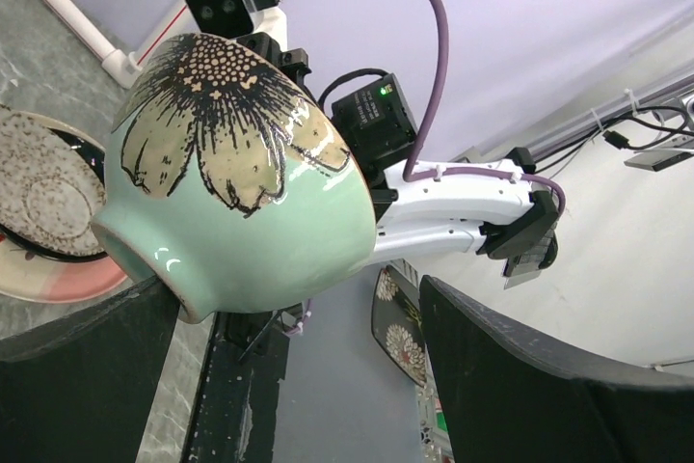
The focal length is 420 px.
How far is it, along the gripper's heading, from the fingertips to the speckled plate at (25, 178), in m?
0.203 meters.
Does the end effector need a leftward or rightward shift to align with the mug at (235, 214)?
Left.
The speckled plate at (25, 178) sits on which side of the fingers, left or right?
Left.
How far away does the mug at (235, 214) sit from the point where this was shot, in m?
0.127 meters.
